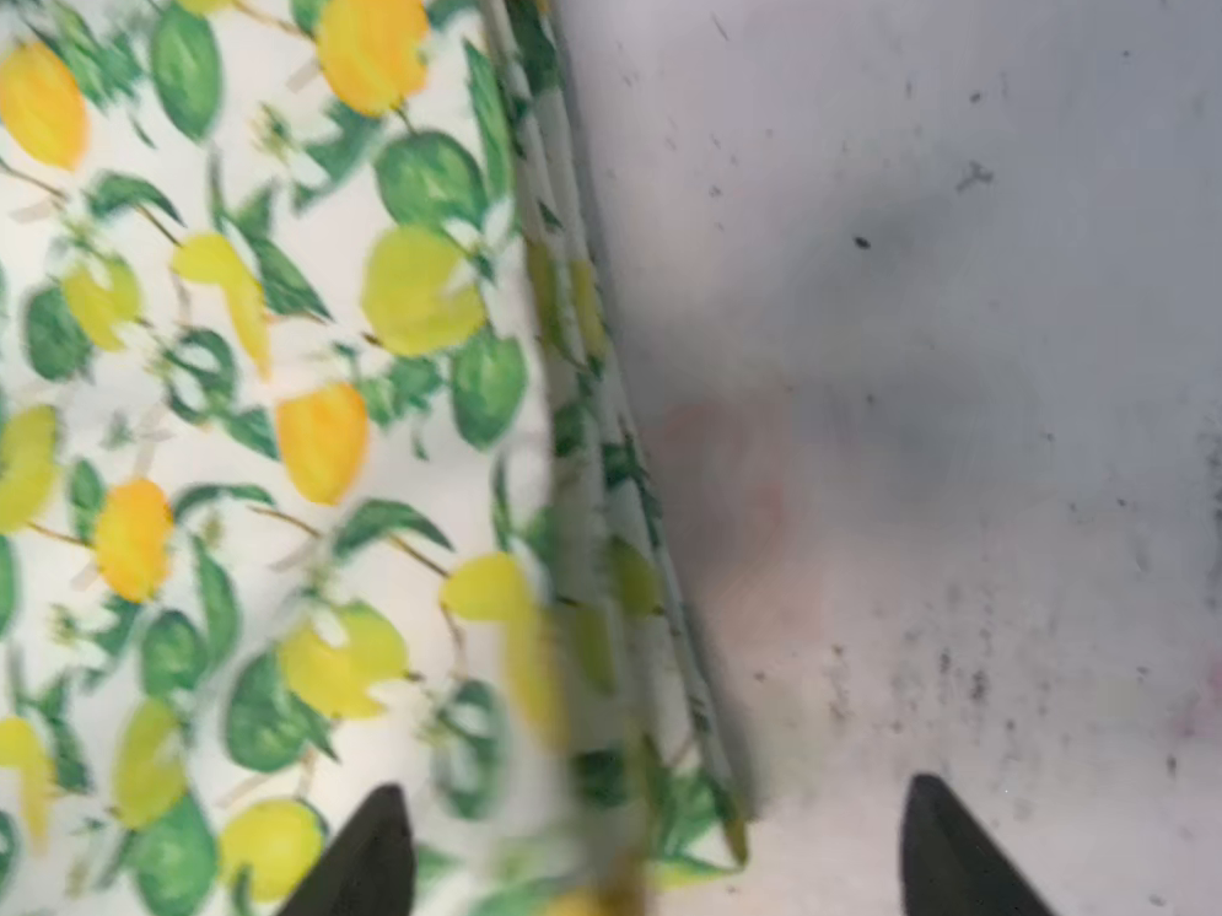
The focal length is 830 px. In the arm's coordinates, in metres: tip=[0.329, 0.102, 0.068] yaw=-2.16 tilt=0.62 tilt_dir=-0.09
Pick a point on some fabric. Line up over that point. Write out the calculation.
Fabric: pixel (55, 496)
Going straight down, the gripper lands at: (740, 674)
Error right in the picture ≈ -0.148 m
Error up in the picture ≈ 0.026 m
Picture right, in the arm's axes = (cos(yaw), sin(yaw)) = (cos(-2.16), sin(-2.16)) = (-0.556, -0.831)
Picture up, in the arm's axes = (-sin(yaw), cos(yaw)) = (0.831, -0.556)
Move = error right * picture right + error up * picture up = -0.148 * (-0.556, -0.831) + 0.026 * (0.831, -0.556) = (0.104, 0.109) m
Goal = tip + move = (0.329, 0.102) + (0.104, 0.109) = (0.433, 0.211) m
Length of the move = sqrt(0.104^2 + 0.109^2) = 0.151 m
Lined up before moving (within 0.02 m)? 0.151 >= 0.02, so no
